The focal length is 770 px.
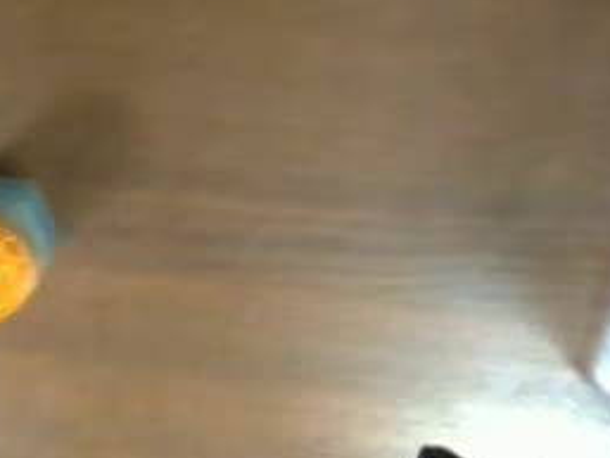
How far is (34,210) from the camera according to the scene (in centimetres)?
28.5

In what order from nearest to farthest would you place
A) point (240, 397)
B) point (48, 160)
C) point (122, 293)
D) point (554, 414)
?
point (48, 160) → point (122, 293) → point (240, 397) → point (554, 414)

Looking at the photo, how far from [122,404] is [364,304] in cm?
11.3

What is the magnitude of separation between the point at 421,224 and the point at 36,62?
0.543 feet

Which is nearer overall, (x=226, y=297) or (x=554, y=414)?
(x=226, y=297)

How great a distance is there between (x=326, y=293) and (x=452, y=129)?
0.268ft

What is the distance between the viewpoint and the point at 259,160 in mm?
307

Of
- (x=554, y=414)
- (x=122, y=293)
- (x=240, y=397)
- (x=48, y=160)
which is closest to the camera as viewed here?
(x=48, y=160)

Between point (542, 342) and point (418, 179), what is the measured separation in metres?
0.094

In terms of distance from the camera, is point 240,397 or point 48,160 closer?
point 48,160

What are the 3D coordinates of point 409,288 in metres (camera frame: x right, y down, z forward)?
(0.041, 0.025, 0.337)

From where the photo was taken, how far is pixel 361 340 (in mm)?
342

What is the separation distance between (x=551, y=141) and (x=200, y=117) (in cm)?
13.7

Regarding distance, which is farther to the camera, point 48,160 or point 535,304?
point 535,304

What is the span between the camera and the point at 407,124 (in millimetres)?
313

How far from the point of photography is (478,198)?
0.328m

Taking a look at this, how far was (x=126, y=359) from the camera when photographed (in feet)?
1.069

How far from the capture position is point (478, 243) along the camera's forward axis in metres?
0.335

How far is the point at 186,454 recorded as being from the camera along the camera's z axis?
13.65 inches

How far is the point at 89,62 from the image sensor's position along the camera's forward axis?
282 millimetres

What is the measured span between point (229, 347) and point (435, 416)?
0.321 ft

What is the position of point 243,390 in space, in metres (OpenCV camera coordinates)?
(-0.028, 0.071, 0.341)

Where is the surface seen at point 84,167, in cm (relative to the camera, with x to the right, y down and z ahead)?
(-8.6, -2.4, 29.4)
